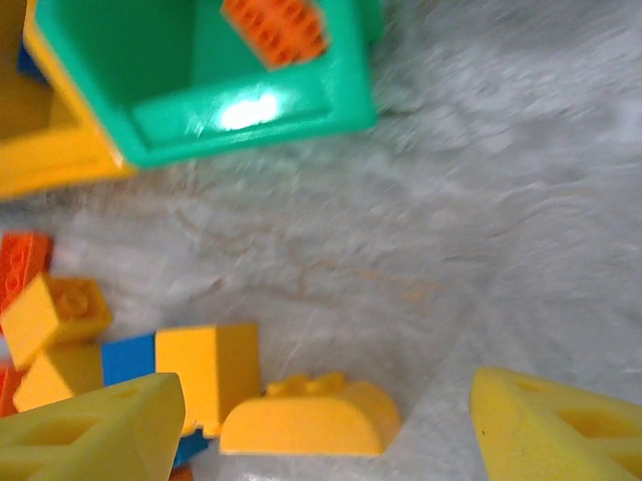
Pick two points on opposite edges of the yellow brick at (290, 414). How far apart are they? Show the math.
Physical size ≈ 6.5 cm
Endpoints: (229, 414), (399, 414)
Size in pixels = 399 - 229 = 170 px
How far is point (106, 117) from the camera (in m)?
0.170
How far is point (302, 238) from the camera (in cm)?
18.2
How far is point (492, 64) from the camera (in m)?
0.161
